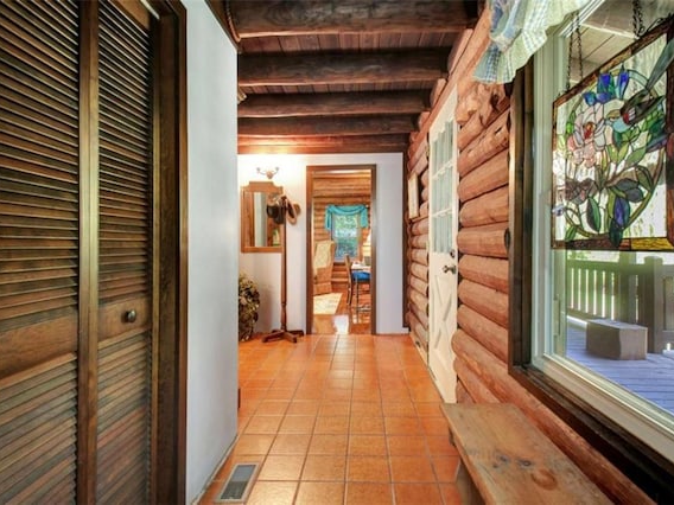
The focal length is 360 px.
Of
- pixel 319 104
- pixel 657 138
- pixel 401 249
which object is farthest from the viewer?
pixel 401 249

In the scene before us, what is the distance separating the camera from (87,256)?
1.02 m

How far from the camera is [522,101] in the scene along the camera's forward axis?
4.61ft

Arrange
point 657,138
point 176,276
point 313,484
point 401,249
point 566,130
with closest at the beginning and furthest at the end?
point 657,138
point 566,130
point 176,276
point 313,484
point 401,249

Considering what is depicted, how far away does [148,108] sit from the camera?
4.44 feet

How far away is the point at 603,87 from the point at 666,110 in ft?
0.80

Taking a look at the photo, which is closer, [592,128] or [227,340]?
[592,128]

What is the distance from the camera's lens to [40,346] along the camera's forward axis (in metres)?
0.87

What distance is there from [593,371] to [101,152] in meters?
1.68

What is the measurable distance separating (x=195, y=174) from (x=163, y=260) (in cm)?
40

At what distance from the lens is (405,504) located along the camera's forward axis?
1561mm

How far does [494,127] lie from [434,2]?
881 millimetres

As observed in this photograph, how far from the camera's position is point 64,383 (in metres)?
0.95

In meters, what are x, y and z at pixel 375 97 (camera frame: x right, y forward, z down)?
(0.35, 3.26, -1.42)

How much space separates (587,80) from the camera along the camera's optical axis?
3.51 ft

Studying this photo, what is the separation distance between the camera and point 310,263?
4.57 metres

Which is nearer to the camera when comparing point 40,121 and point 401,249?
point 40,121

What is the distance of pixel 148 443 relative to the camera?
1.35 meters

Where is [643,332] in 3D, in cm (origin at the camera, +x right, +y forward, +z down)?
(83, 97, 22)

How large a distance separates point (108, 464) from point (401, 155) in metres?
4.15

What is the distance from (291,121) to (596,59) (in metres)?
3.18

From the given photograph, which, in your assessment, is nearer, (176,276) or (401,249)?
(176,276)

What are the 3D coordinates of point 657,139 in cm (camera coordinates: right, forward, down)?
(73, 82, -26)
